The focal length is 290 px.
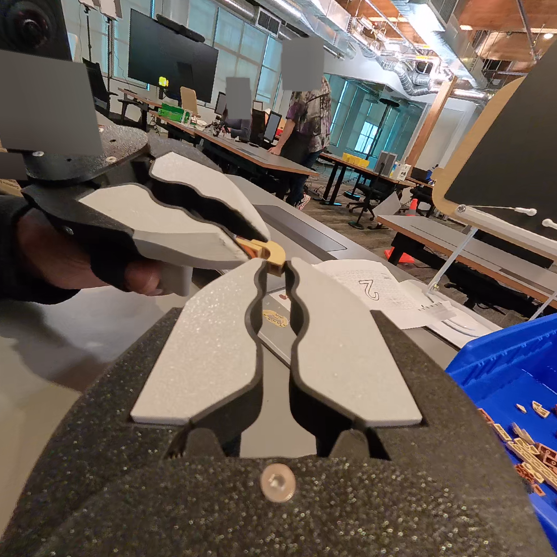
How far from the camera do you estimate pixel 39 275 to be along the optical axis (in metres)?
0.21

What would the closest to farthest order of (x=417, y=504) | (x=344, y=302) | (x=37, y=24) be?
(x=417, y=504) → (x=344, y=302) → (x=37, y=24)

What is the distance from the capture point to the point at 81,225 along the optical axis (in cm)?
13.9

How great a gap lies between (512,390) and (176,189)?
1.391 feet

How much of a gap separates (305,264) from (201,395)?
2.69 inches

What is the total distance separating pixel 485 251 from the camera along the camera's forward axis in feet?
5.90

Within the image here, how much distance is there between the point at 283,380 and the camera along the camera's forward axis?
0.875ft

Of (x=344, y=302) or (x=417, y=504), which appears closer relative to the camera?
(x=417, y=504)

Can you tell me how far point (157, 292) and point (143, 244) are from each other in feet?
0.17

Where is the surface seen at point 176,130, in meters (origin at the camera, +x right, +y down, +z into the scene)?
(-1.250, -1.795, 3.571)

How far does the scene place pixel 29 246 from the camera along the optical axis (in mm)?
196

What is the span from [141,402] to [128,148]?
0.549ft

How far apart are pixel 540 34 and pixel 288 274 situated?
21.830ft

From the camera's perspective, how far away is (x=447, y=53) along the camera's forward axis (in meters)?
4.38

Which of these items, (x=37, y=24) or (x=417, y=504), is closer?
(x=417, y=504)

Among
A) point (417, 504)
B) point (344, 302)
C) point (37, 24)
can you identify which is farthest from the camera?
point (37, 24)

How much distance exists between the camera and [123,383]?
0.07 metres

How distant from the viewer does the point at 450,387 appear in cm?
7.1

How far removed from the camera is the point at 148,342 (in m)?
0.08

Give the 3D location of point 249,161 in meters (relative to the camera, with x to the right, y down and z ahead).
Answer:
(-0.274, -1.064, 2.683)

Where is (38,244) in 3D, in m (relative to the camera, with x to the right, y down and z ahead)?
(-0.160, -0.022, 0.193)

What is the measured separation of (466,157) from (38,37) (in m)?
0.58
